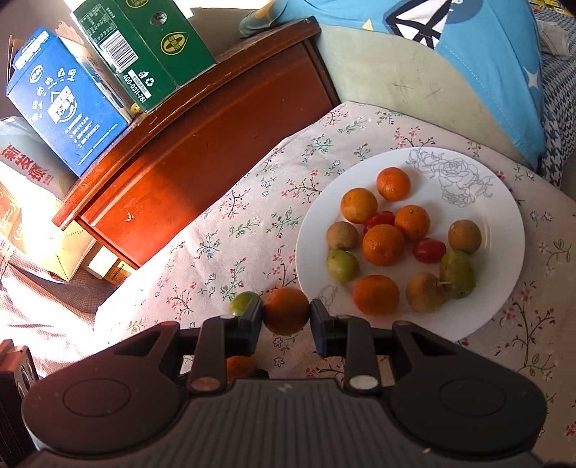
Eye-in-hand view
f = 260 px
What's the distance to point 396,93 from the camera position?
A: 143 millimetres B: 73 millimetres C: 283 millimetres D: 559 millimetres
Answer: C
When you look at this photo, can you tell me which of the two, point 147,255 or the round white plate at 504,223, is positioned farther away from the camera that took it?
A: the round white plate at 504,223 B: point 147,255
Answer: B
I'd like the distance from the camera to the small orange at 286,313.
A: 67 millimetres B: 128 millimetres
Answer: B
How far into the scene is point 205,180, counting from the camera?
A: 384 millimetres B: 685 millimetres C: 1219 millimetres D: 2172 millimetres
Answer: A
